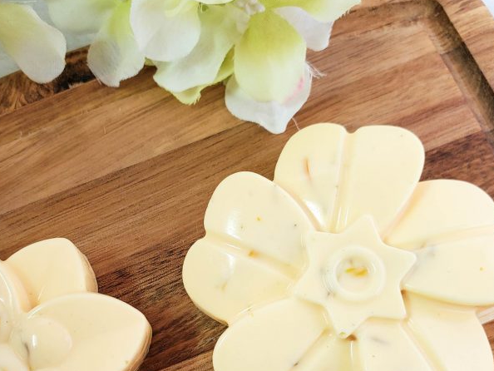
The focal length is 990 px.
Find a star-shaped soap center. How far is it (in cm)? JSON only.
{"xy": [354, 275], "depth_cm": 22.0}
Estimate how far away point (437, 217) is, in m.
0.223
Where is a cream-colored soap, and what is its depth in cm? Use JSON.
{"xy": [350, 286], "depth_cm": 21.9}
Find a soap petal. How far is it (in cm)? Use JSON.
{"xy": [352, 172], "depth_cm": 22.6}
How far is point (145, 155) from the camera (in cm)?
25.2
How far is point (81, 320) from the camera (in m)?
0.226
